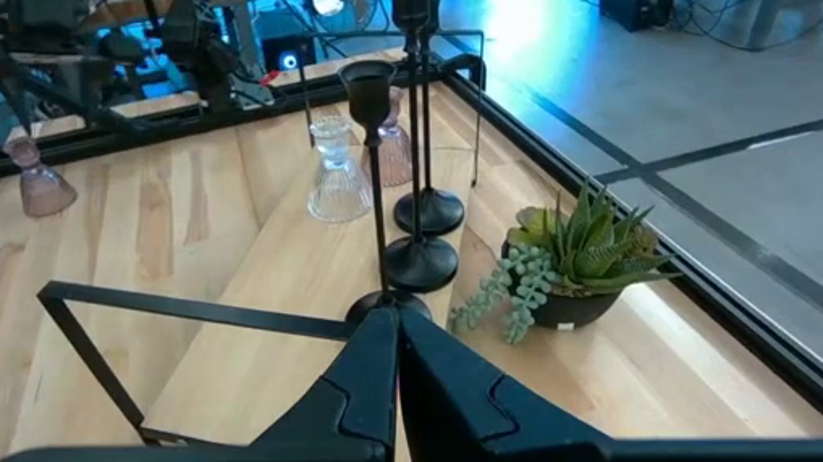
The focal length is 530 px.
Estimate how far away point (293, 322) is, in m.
0.246
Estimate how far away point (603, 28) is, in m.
3.309
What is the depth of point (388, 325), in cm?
9.6
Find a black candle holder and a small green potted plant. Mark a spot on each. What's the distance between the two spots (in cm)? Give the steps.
Black candle holder: pixel (366, 75), depth ≈ 36.1 cm
Small green potted plant: pixel (578, 254), depth ≈ 39.3 cm
Difference in the image plane ≈ 20.1 cm
Depth difference = 39.3 - 36.1 = 3.2 cm
Total distance = √(difference in the image plane² + depth difference²) = √(20.1² + 3.2²) = 20.4 cm
